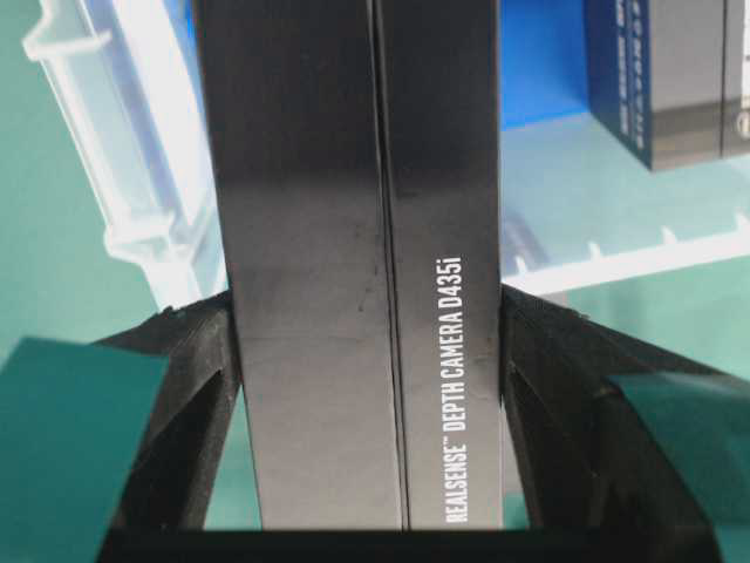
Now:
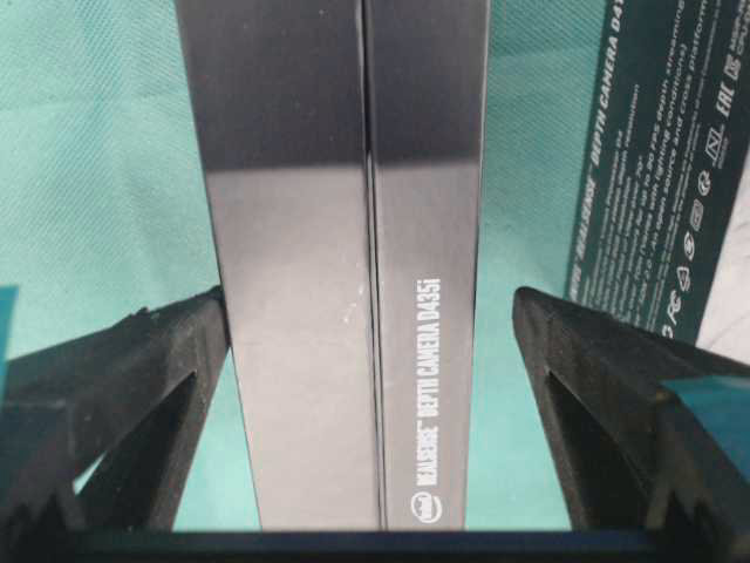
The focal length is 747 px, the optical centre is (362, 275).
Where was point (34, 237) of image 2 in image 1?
hidden
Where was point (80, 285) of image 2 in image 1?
hidden
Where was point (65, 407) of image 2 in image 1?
on the gripper
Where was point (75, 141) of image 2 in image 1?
hidden
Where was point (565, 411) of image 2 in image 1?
on the gripper
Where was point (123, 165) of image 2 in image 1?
hidden
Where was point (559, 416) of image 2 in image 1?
on the gripper
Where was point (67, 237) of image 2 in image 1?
hidden
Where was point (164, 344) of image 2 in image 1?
on the gripper
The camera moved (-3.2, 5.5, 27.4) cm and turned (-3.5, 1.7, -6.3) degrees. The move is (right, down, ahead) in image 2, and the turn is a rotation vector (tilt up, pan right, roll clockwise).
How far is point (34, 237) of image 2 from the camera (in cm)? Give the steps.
Match in image 1: hidden, so can't triangulate
Depth by eye ≈ 24.2 cm
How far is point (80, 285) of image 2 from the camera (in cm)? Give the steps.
Match in image 1: hidden, so can't triangulate
Depth by eye ≈ 25.3 cm
